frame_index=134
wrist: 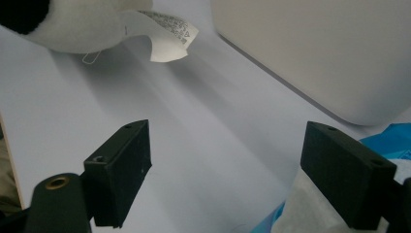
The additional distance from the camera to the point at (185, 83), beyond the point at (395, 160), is 15.1 centimeters.
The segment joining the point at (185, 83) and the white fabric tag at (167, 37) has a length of 7.1 centimeters.
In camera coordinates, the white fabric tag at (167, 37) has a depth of 19.2 centimeters.
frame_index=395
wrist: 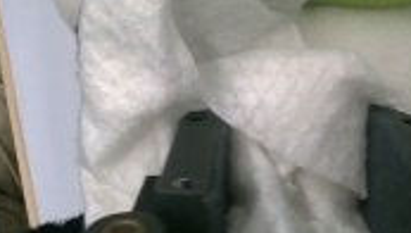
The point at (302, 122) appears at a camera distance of 9.8 centimeters.
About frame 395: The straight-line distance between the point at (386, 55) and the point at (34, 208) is 15.6 centimeters.
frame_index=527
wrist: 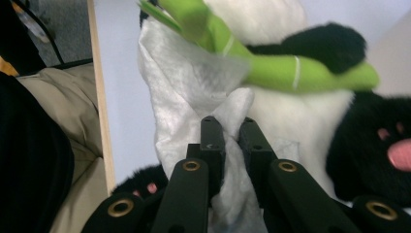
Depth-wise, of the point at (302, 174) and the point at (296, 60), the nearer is the point at (302, 174).
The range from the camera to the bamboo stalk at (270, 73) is 12.1 centimeters.
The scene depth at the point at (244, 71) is 10.4 centimeters.
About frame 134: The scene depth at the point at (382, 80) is 14.8 centimeters.
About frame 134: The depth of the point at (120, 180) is 6.6 centimeters.
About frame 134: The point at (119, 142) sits 7.5 centimeters from the camera.
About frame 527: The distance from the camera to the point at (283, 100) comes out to 10.9 centimeters.
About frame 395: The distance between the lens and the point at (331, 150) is 9.9 centimeters.
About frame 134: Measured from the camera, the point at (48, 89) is 27.1 centimeters away.
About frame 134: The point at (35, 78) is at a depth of 28.8 centimeters.
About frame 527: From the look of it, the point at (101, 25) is 25.2 centimeters from the camera.
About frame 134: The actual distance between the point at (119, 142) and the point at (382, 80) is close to 17.5 centimeters.
